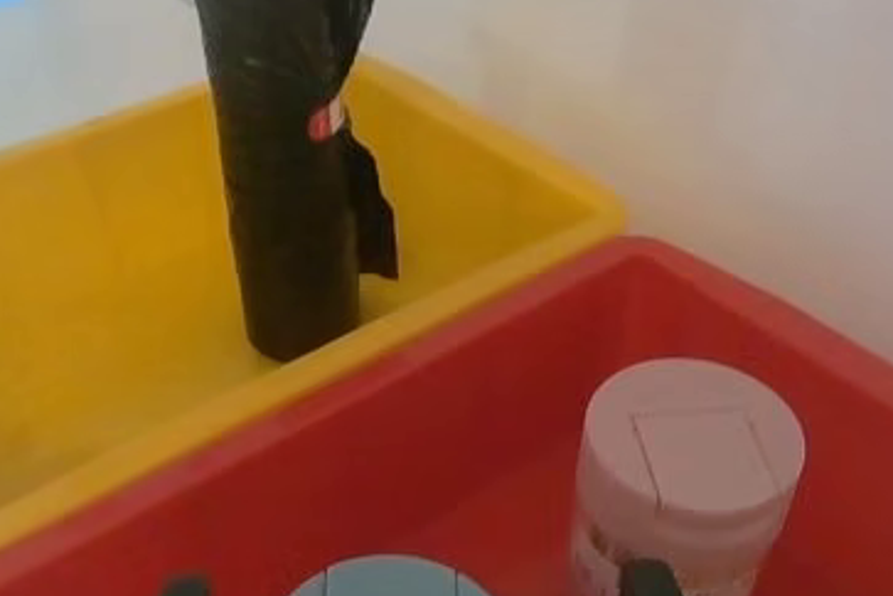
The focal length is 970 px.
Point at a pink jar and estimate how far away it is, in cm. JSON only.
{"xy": [692, 447], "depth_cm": 21.3}
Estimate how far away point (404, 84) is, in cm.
37.1
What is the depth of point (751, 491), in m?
0.204
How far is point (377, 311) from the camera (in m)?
0.369
